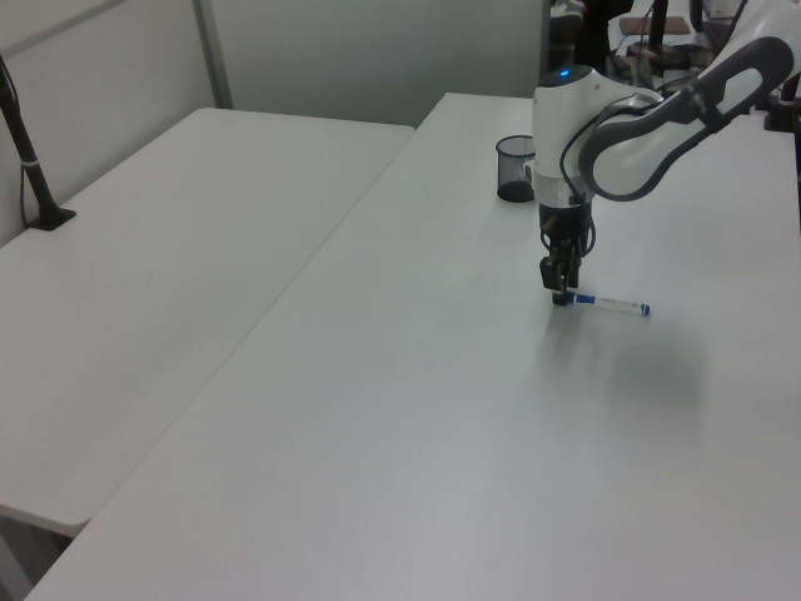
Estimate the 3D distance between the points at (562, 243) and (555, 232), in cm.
2.2
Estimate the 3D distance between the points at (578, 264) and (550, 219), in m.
0.128
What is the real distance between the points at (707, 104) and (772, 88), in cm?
6.8
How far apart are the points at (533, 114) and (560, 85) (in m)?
0.060
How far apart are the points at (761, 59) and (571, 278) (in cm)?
46.3
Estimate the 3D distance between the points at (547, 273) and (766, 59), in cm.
41.1
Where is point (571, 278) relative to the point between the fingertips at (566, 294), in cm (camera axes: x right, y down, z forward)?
0.9, -2.6, 0.7
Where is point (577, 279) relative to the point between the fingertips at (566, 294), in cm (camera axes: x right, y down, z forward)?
1.8, -2.4, 0.2
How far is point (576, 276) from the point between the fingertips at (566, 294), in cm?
3.3
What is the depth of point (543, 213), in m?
1.100
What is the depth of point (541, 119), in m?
1.005
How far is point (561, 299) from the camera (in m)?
1.166
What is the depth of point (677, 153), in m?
0.893
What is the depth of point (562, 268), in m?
1.140
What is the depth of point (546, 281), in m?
1.131
